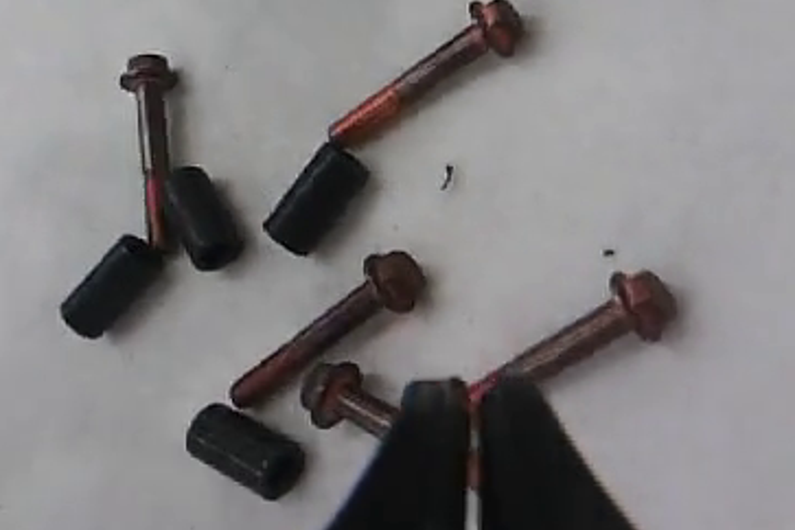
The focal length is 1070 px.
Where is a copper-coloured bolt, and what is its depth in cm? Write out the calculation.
Position in the image: (150, 77)
Edge pixels: (148, 55), (148, 239)
Apparent size = 239 − 55 = 184 px
Physical size ≈ 6.6 cm
Distance = focal length × physical size ÷ apparent size = 1070 × 6.6 ÷ 184 = 38.4 cm
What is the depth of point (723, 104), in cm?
29.1
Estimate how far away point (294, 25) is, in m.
0.373
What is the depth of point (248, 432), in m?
0.316
